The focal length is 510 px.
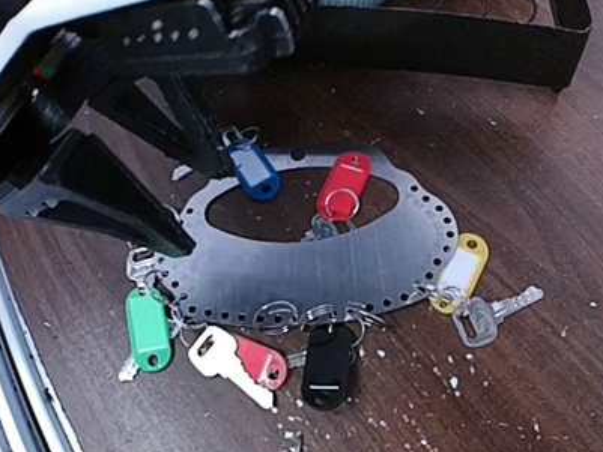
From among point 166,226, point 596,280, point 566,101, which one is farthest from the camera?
point 566,101

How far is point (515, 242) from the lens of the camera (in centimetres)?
27.0

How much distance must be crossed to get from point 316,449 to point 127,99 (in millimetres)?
186

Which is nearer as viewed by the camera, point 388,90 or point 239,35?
point 239,35

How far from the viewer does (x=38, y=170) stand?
14.6 cm

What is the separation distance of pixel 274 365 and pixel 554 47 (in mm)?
240

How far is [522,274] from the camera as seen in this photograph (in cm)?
26.1

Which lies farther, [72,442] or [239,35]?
[72,442]

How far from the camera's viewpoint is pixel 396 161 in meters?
0.30

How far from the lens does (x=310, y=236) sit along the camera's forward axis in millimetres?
287

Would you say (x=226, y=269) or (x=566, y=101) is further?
(x=566, y=101)

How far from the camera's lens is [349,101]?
1.086 feet

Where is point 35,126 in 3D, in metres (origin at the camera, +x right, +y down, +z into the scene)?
(-0.081, -0.031, 0.140)

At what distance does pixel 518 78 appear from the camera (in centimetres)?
29.5

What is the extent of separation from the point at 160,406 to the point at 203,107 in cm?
15.7

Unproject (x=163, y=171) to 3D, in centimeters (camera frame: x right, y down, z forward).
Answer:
(-9.0, -3.6, 32.4)

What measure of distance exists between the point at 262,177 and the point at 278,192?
0.01 m

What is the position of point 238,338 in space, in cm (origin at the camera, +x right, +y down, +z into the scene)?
(-3.3, 5.9, 26.2)

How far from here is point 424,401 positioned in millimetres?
237

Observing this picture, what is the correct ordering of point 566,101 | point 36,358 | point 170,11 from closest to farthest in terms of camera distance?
1. point 170,11
2. point 36,358
3. point 566,101

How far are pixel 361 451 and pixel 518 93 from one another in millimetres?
247

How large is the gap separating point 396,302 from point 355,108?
0.441ft

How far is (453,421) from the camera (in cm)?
23.1
